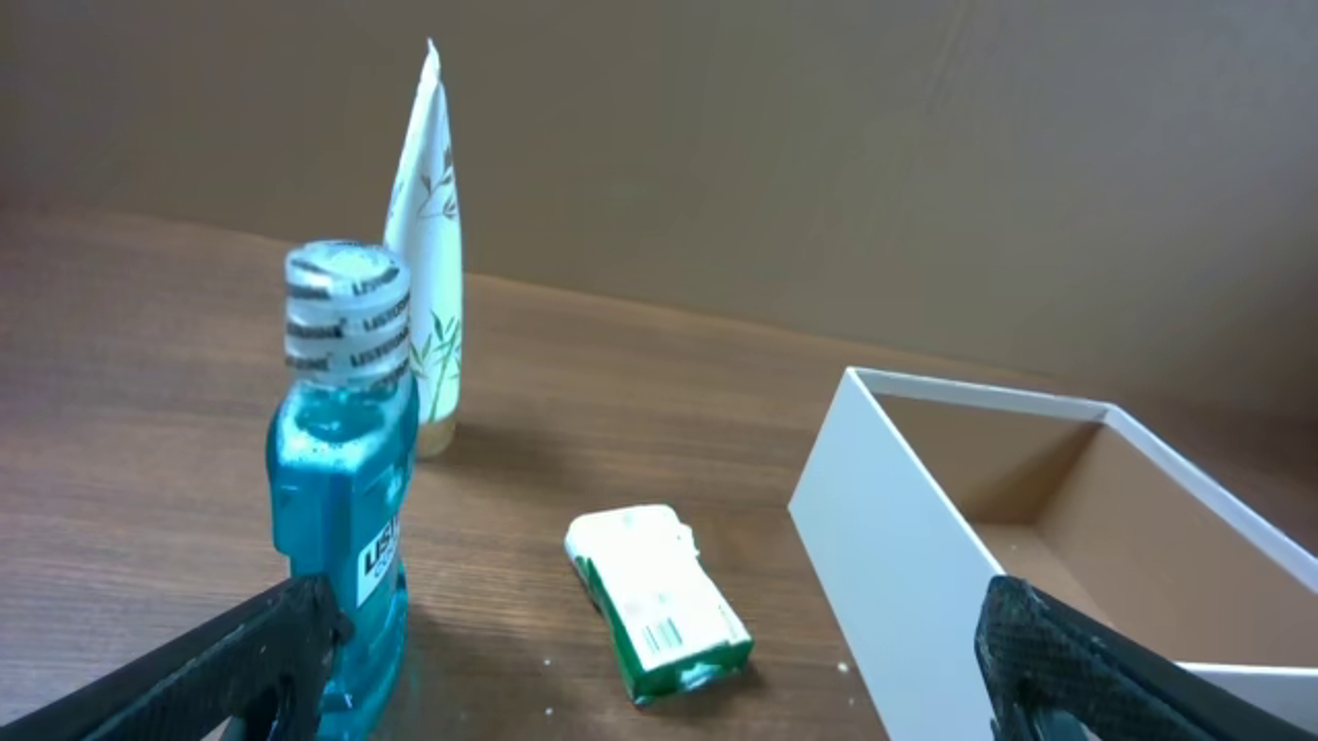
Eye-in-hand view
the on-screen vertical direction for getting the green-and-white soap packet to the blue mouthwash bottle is up
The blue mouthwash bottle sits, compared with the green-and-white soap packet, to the left in the photo.
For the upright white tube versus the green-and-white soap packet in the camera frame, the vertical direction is up.
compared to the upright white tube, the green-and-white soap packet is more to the right in this shot.
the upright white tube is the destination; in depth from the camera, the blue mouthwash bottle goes farther
